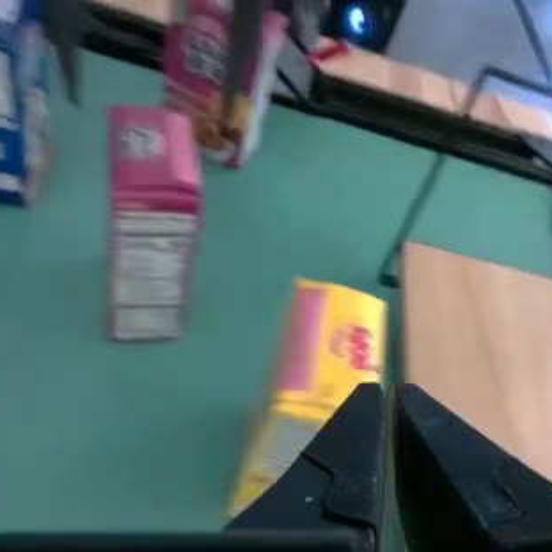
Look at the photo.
estimated width of the pink Raisin Bran cereal box near [157, 171]: 1.6 inches
the pink Raisin Bran cereal box near [157, 171] depth from viewpoint: 10.8 inches
length estimate for the pink Raisin Bran cereal box near [157, 171]: 5.2 inches
